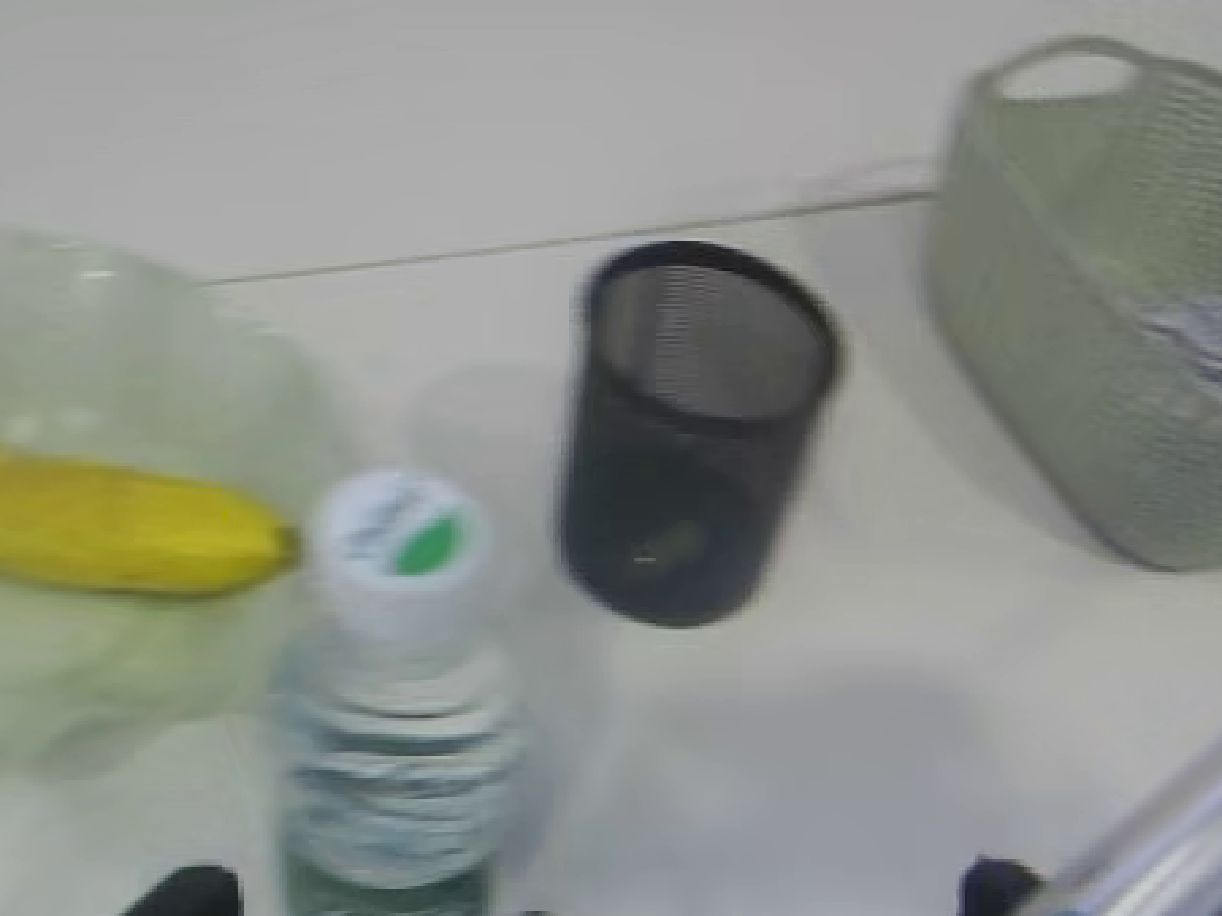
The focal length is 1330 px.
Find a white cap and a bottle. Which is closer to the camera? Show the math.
White cap: pixel (396, 535), depth: about 24.5 cm
Bottle: pixel (396, 711), depth: about 27.1 cm
Compare the depths: 24.5 < 27.1
Closer to the camera: white cap
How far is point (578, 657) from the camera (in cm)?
45.4
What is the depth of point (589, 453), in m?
0.42
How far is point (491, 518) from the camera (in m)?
0.49
